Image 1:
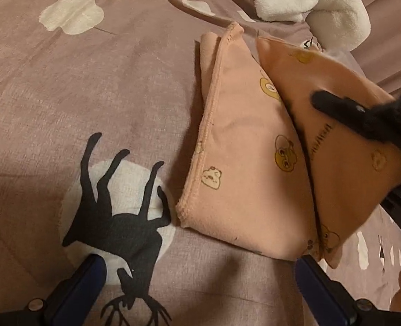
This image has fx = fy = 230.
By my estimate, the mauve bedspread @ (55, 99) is 10.9 centimeters from the camera.
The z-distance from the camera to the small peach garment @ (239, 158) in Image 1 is 14.6 centimeters.
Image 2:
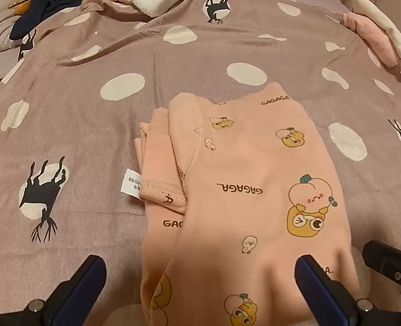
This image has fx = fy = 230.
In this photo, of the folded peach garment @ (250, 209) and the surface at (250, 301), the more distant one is the folded peach garment @ (250, 209).
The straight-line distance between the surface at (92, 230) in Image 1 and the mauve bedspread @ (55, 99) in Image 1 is 7.9 centimeters.
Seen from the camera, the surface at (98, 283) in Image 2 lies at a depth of 8.4 centimeters.
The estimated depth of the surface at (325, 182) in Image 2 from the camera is 16.1 centimeters.
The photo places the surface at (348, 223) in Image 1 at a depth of 13.4 centimeters.
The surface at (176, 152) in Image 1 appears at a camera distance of 14.4 centimeters.
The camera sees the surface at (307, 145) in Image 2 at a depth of 17.9 centimeters.
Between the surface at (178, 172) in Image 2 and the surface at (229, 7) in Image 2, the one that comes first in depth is the surface at (178, 172) in Image 2.
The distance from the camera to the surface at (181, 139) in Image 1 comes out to 15.2 centimeters.
